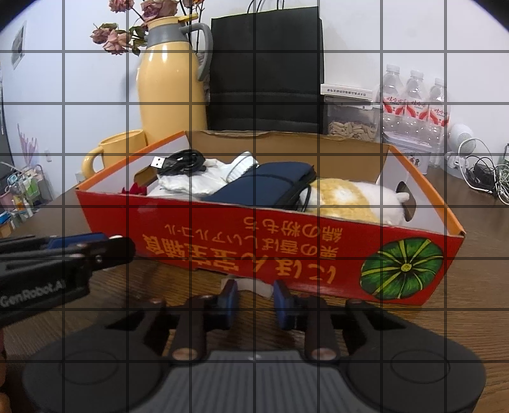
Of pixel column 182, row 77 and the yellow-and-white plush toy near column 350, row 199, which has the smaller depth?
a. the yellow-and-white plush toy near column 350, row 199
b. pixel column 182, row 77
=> a
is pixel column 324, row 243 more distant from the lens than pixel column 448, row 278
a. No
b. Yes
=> a
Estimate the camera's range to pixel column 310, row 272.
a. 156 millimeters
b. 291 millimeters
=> a
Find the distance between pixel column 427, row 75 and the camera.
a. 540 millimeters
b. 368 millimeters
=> b
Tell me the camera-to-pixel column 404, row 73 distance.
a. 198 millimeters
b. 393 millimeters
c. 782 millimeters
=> b
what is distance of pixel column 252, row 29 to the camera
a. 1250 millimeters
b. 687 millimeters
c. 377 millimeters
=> c
